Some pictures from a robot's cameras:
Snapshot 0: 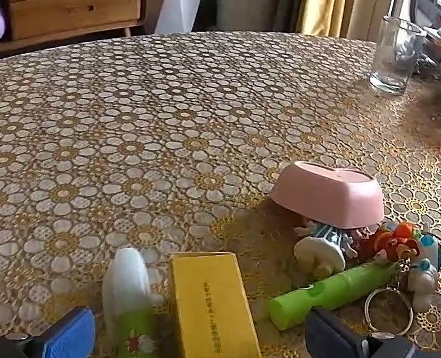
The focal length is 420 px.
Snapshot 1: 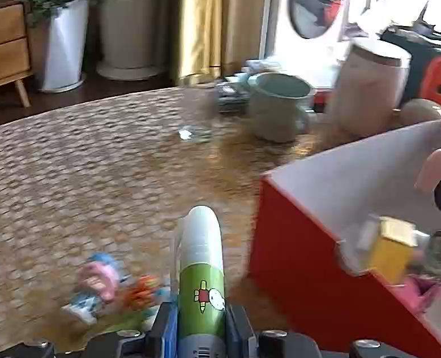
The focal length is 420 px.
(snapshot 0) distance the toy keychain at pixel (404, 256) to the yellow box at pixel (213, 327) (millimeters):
116
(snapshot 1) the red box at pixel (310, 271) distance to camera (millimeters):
295
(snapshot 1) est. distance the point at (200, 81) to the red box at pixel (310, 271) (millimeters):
322
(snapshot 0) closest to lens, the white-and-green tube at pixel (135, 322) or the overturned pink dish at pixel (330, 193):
white-and-green tube
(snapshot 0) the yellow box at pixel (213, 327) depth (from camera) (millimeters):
160
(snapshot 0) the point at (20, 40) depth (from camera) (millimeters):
1324
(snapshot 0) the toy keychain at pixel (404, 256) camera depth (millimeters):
212
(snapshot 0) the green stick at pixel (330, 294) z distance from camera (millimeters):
198
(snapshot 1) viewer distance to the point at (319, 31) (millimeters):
2197
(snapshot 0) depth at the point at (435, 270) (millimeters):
208
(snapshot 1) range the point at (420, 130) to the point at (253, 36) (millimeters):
1495
